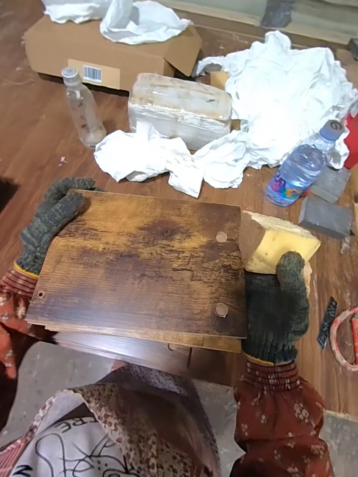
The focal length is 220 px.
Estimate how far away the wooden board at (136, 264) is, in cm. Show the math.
Edge pixels: (40, 271), (244, 292)
Actual size ≈ 26.7 cm
Apparent size = √((244 - 40)² + (292 - 271)²) = 205 px
Depth = focal length × actual size / apparent size = 220 × 26.7 / 205 = 28.7 cm
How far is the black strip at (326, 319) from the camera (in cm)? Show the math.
Edge pixels: (335, 299), (320, 346)
Actual size ≈ 9.3 cm
Apparent size = √((335 - 320)² + (346 - 299)²) = 49 px
Depth = focal length × actual size / apparent size = 220 × 9.3 / 49 = 41.8 cm
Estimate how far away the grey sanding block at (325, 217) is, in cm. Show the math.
Edge pixels: (300, 209), (351, 225)
Actual size ≈ 11.9 cm
Apparent size = √((351 - 300)² + (225 - 209)²) = 53 px
Depth = focal length × actual size / apparent size = 220 × 11.9 / 53 = 49.4 cm
